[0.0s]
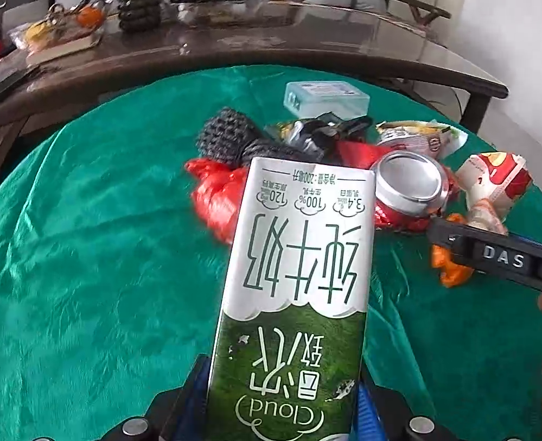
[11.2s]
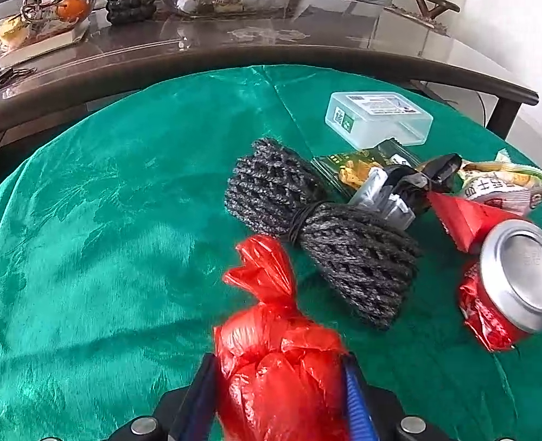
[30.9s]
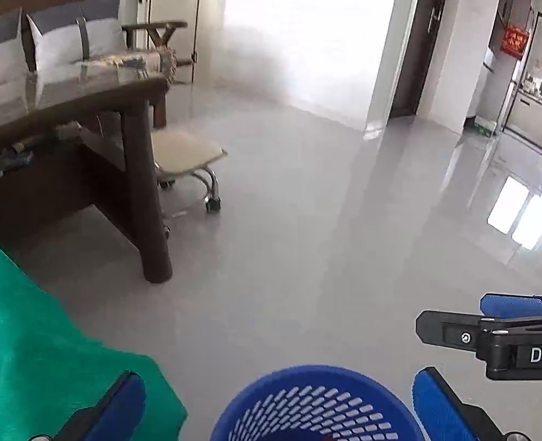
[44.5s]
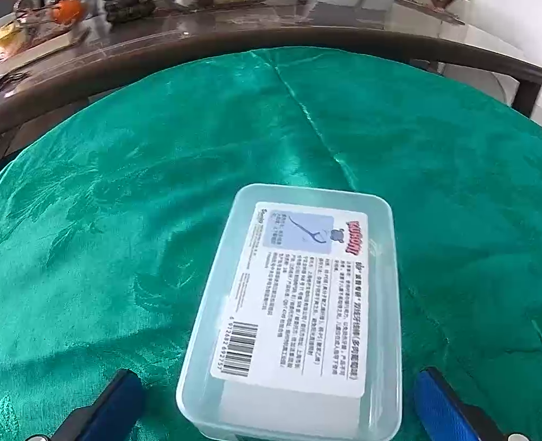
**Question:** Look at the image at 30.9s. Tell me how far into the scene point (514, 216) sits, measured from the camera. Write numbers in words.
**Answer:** one thousand five hundred one millimetres

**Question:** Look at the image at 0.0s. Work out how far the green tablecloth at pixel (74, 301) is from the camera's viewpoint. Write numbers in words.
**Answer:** one hundred eighty-three millimetres

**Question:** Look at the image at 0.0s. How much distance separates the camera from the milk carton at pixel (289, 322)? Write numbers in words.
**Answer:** ninety-nine millimetres

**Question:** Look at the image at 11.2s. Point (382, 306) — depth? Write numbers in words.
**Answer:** one hundred thirty-eight millimetres

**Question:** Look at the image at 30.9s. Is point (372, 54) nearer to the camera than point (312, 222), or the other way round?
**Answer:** point (312, 222)

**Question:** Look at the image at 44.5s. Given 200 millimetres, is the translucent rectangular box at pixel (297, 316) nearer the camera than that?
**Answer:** yep

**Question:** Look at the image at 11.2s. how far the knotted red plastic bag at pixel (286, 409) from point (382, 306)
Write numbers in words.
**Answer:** seventy millimetres

